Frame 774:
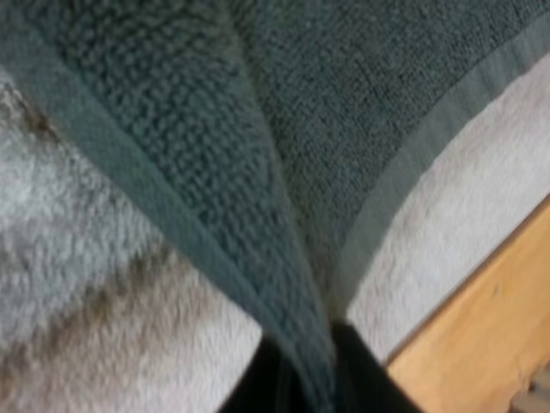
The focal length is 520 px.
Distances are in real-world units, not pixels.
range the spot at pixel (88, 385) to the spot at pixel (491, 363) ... 19.6 cm
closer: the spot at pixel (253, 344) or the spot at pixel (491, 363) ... The spot at pixel (253, 344)
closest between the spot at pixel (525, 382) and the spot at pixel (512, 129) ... The spot at pixel (512, 129)
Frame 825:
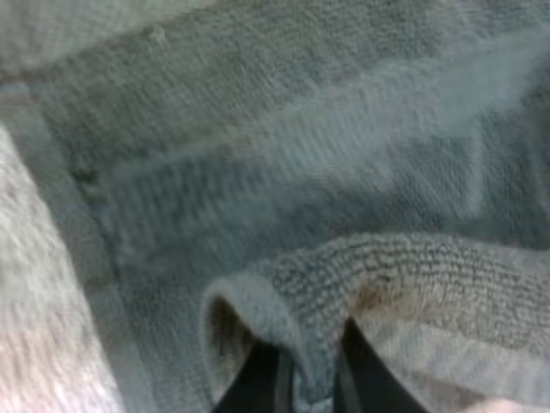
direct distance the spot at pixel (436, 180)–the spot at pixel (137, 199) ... 8.9 cm
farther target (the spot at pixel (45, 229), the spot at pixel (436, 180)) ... The spot at pixel (436, 180)
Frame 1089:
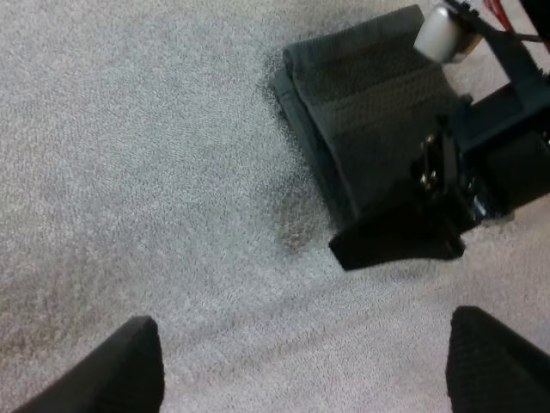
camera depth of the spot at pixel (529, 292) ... 45.3 cm
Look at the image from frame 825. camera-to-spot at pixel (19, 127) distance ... 11.0 cm
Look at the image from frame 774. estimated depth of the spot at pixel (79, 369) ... 13.7 cm
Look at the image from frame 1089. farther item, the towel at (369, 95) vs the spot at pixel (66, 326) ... The towel at (369, 95)
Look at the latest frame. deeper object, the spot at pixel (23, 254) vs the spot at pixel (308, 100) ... The spot at pixel (308, 100)
